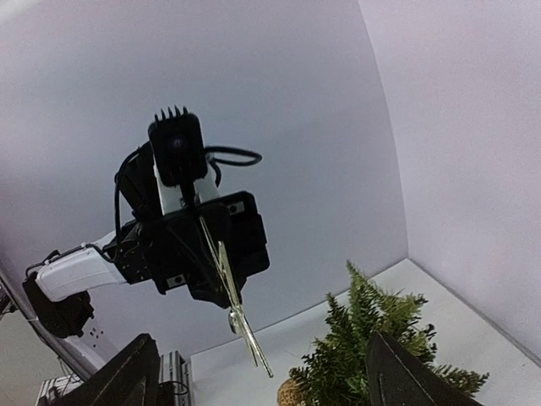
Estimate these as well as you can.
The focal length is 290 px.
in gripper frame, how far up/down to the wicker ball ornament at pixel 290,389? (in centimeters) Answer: You'd move 27.0cm down.
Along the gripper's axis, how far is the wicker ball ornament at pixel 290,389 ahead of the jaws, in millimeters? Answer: Close to 122mm.
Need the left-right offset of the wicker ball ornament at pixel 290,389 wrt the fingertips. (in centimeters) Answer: It's 3.5cm to the right.
